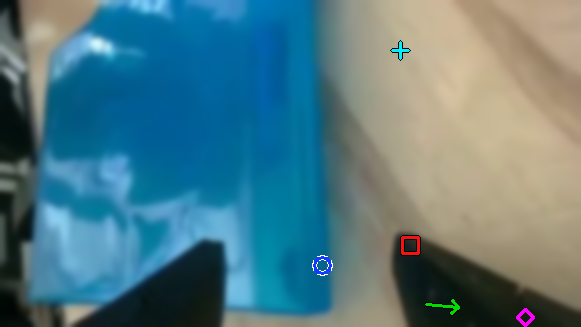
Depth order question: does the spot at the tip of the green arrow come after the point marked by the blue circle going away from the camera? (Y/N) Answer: N.
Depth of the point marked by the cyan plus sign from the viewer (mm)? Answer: 131 millimetres.
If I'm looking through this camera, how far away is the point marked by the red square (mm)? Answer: 98 millimetres.
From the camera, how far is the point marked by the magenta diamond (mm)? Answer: 65 millimetres.
